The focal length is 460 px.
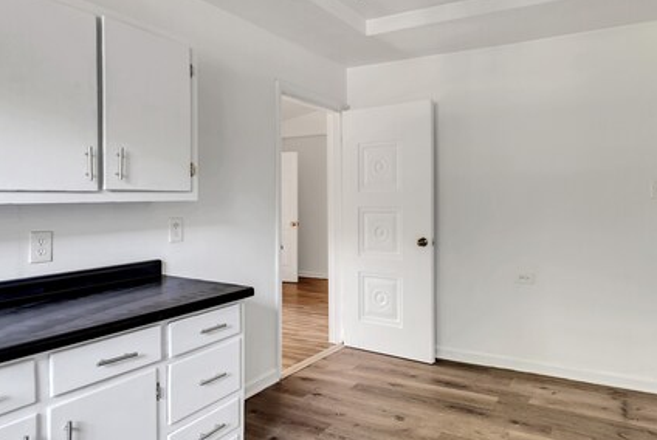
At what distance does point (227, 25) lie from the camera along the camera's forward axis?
9.04 ft

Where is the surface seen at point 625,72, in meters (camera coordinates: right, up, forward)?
(1.97, 0.98, 2.82)

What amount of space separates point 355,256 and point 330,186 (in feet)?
2.08

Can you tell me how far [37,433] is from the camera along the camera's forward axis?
4.82 ft

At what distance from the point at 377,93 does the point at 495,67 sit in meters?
0.99

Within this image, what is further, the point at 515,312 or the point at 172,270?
the point at 515,312

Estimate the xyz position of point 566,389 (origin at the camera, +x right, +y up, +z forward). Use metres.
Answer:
(1.57, -1.11, 2.97)

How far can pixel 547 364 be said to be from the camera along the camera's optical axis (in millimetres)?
3199

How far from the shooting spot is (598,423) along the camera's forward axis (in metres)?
2.52

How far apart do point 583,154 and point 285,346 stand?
2.76 m

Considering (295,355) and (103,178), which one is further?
(295,355)

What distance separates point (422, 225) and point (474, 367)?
112cm

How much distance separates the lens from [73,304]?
1.88m

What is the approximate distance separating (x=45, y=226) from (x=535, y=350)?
10.0 ft

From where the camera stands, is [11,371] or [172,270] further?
[172,270]

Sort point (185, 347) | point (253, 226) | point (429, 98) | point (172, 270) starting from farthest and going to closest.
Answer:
1. point (429, 98)
2. point (253, 226)
3. point (172, 270)
4. point (185, 347)

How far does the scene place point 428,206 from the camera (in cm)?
341

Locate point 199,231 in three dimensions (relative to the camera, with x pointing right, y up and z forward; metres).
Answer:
(-0.71, -0.06, 2.64)

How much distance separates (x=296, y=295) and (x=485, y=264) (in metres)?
3.11

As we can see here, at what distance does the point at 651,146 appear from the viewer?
2.78m

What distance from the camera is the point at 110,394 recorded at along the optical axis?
5.40 ft

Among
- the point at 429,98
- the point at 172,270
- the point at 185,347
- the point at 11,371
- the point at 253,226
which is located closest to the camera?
the point at 11,371

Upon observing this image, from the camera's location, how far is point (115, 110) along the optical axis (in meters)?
1.92
